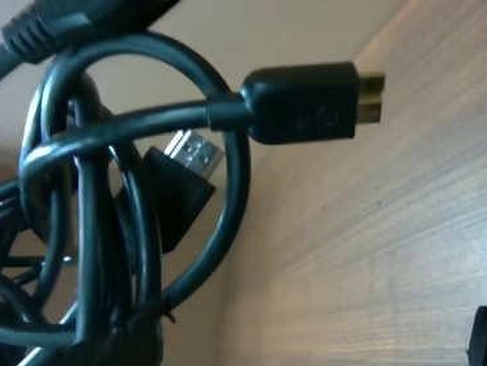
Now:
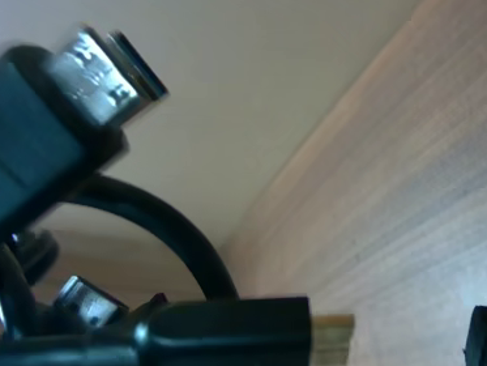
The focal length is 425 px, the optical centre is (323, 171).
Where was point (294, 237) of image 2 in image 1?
[315, 180]
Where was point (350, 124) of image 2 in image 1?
[381, 66]
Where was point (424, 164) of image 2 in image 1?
[460, 109]
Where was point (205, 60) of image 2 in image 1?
out of view
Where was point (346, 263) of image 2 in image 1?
[368, 208]
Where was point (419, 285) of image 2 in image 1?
[443, 234]
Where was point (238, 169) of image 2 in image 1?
hidden
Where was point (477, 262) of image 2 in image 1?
out of view
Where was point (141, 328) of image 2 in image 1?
on the gripper
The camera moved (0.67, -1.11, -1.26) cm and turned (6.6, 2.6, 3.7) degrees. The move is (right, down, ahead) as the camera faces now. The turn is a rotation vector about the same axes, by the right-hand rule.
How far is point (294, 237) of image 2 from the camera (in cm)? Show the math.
In image 1: (315, 180)
Lens distortion: small
Without the rotation = (315, 180) rotated by (-6.6, -2.6, -3.7) degrees = (298, 230)
Disparity in y = 230 - 237 = -7 px, too small to triangulate
Depth ≈ 64.0 cm
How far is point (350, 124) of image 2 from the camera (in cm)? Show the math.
In image 1: (381, 66)
Lens distortion: small
Without the rotation = (381, 66) rotated by (-6.6, -2.6, -3.7) degrees = (355, 114)
Disparity in y = 114 - 124 = -10 px
Pixels from centre = 114 - 171 = -57 px
Depth = (focal length · move down - pixels from centre · move ahead) / disparity = (425 · (-1.11) - (-57) · (-1.26)) / (-10) = (-471.75 - 71.82) / (-10) = -543.57 / (-10) = 54.4 cm
